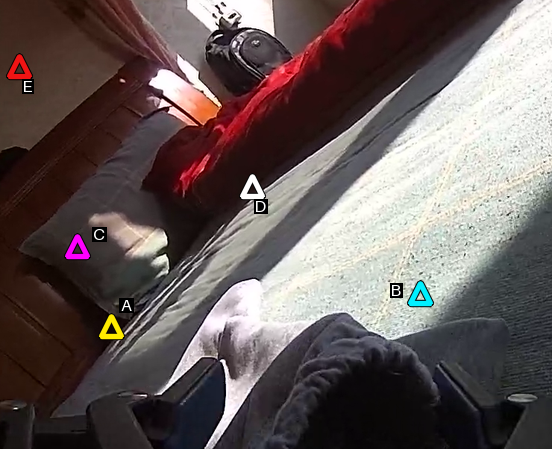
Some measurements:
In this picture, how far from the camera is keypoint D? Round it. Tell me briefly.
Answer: The depth is 1.2 m.
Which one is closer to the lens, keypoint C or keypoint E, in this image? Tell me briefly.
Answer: Keypoint C is nearer.
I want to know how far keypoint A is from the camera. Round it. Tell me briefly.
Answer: Approximately 1.5 m.
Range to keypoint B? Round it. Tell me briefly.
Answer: Roughly 0.3 m from the viewpoint.
